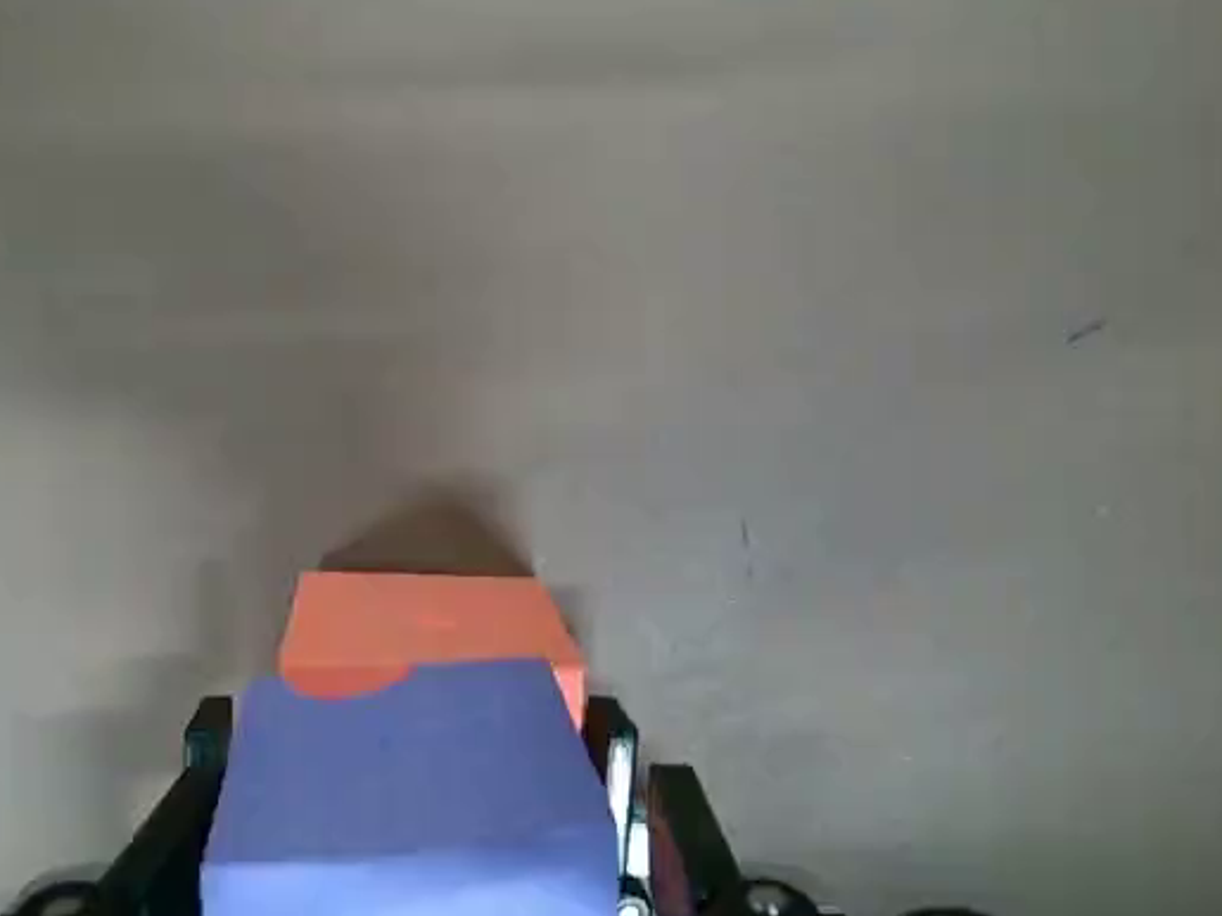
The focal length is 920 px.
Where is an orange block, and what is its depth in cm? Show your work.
Position in the image: (359, 627)
Edge pixels: (291, 622), (581, 654)
Apparent size = sqrt((581 - 291)^2 + (654 - 622)^2) = 292 px
True size ≈ 6.0 cm
Distance from the camera = focal length * true size / apparent size = 920 * 6.0 / 292 = 18.9 cm
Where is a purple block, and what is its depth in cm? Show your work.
Position in the image: (411, 853)
Edge pixels: (207, 845), (613, 845)
Apparent size = 613 - 207 = 406 px
True size ≈ 5.2 cm
Distance from the camera = focal length * true size / apparent size = 920 * 5.2 / 406 = 11.8 cm
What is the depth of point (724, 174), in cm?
22.8
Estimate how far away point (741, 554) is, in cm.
24.6
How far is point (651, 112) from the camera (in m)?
0.224
